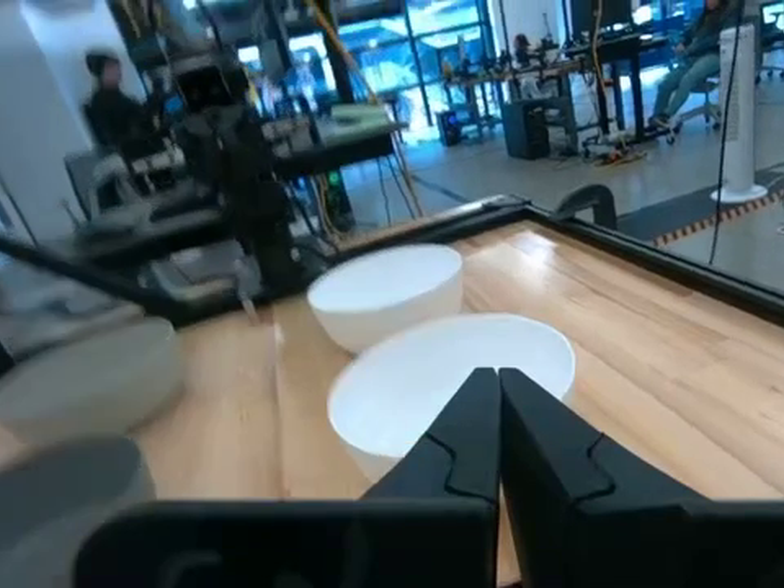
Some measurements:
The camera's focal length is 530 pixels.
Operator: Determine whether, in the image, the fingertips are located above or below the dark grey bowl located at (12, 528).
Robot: above
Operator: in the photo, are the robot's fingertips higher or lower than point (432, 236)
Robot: lower
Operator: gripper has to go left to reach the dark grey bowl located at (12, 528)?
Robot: yes
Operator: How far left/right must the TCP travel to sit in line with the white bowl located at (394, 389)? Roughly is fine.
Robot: left 5cm
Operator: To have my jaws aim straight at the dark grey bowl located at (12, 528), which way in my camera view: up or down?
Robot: down
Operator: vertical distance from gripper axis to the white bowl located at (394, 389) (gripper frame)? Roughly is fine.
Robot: down 14cm
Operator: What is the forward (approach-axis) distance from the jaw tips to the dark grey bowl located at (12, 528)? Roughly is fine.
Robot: ~18cm
